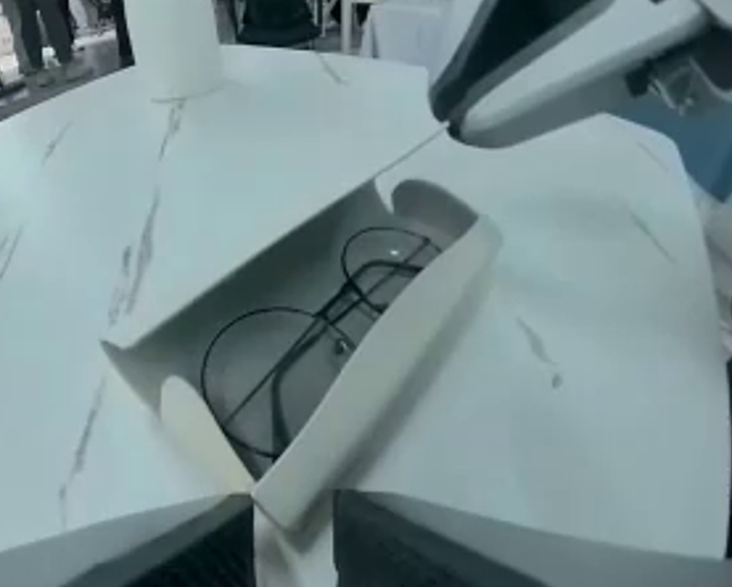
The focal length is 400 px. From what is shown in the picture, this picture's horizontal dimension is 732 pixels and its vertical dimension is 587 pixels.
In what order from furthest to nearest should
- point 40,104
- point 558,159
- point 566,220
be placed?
point 40,104 > point 558,159 > point 566,220

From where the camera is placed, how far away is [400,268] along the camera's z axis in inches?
6.91

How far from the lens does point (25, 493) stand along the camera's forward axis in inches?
3.71

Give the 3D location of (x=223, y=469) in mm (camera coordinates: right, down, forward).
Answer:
(-40, 51, 103)

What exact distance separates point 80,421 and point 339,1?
11.452 feet

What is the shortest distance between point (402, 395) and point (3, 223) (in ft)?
0.893

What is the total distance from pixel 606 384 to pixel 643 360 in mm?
29

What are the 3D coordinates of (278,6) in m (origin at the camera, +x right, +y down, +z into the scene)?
(-0.528, -1.999, 2.383)

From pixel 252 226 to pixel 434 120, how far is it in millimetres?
212

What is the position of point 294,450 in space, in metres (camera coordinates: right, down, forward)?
(-0.020, 0.045, 0.108)

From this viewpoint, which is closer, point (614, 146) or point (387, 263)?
point (387, 263)

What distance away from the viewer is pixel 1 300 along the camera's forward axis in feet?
0.497

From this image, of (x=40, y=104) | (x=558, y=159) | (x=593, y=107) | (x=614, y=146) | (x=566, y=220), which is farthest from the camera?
(x=40, y=104)

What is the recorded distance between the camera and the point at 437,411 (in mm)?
139

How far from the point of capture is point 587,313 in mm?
182

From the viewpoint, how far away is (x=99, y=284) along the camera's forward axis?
166 millimetres

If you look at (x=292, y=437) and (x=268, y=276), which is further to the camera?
(x=268, y=276)

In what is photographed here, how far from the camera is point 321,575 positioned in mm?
97

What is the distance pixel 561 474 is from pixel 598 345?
6.7 centimetres

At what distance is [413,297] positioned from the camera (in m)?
0.156

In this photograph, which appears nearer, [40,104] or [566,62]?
[566,62]

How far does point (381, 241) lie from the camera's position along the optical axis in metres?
0.188

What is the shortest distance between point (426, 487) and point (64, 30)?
3837mm
